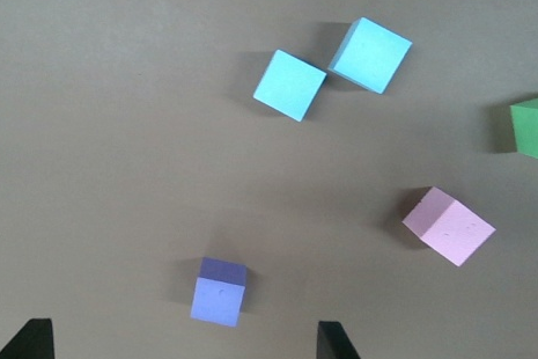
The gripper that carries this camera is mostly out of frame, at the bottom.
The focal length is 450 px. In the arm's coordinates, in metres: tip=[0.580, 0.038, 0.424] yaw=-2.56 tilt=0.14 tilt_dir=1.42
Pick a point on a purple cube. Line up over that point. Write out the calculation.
Purple cube: at (221, 283)
Spot straight below the gripper: (236, 161)
Error right in the picture ≈ -0.018 m
Error up in the picture ≈ -0.145 m
Picture right, in the arm's axes = (cos(yaw), sin(yaw)) = (cos(-2.56), sin(-2.56)) = (-0.836, -0.549)
Picture up, in the arm's axes = (-sin(yaw), cos(yaw)) = (0.549, -0.836)
Move = error right × picture right + error up × picture up = -0.018 × (-0.836, -0.549) + (-0.145) × (0.549, -0.836) = (-0.065, 0.131) m
New position = tip + move = (0.580, 0.038) + (-0.065, 0.131) = (0.515, 0.169) m
Length of the move = √((-0.065)² + 0.131²) = 0.146 m
Lined up already (within 0.02 m)? 0.146 ≥ 0.02, so no
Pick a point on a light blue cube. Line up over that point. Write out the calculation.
Light blue cube: at (367, 59)
Spot straight below the gripper: (236, 161)
Error right in the picture ≈ 0.146 m
Error up in the picture ≈ 0.122 m
Picture right, in the arm's axes = (cos(yaw), sin(yaw)) = (cos(-2.56), sin(-2.56)) = (-0.836, -0.549)
Picture up, in the arm's axes = (-sin(yaw), cos(yaw)) = (0.549, -0.836)
Move = error right × picture right + error up × picture up = 0.146 × (-0.836, -0.549) + 0.122 × (0.549, -0.836) = (-0.055, -0.182) m
New position = tip + move = (0.580, 0.038) + (-0.055, -0.182) = (0.525, -0.144) m
Length of the move = √((-0.055)² + (-0.182)²) = 0.190 m
Lined up already (within 0.02 m)? 0.190 ≥ 0.02, so no
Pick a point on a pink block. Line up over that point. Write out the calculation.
Pink block: at (442, 221)
Spot straight below the gripper: (236, 161)
Error right in the picture ≈ 0.240 m
Error up in the picture ≈ -0.061 m
Picture right, in the arm's axes = (cos(yaw), sin(yaw)) = (cos(-2.56), sin(-2.56)) = (-0.836, -0.549)
Picture up, in the arm's axes = (-sin(yaw), cos(yaw)) = (0.549, -0.836)
Move = error right × picture right + error up × picture up = 0.240 × (-0.836, -0.549) + (-0.061) × (0.549, -0.836) = (-0.234, -0.081) m
New position = tip + move = (0.580, 0.038) + (-0.234, -0.081) = (0.346, -0.043) m
Length of the move = √((-0.234)² + (-0.081)²) = 0.248 m
Lined up already (within 0.02 m)? 0.248 ≥ 0.02, so no
